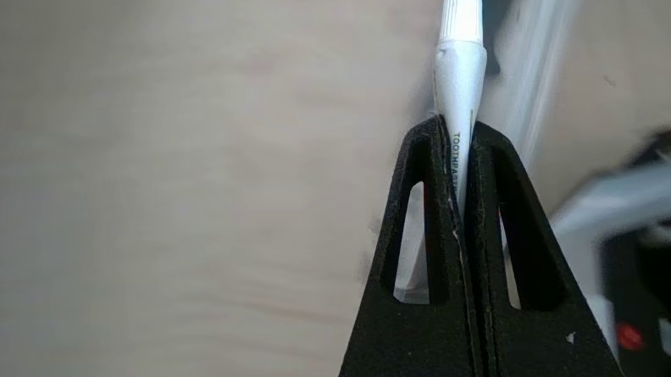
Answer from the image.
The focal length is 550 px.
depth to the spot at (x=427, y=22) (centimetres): 29.3
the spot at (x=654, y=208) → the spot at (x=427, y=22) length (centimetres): 58.7
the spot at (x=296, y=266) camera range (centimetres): 26.7
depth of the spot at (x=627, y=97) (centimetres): 101.6
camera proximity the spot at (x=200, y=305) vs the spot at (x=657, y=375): spot at (x=200, y=305)
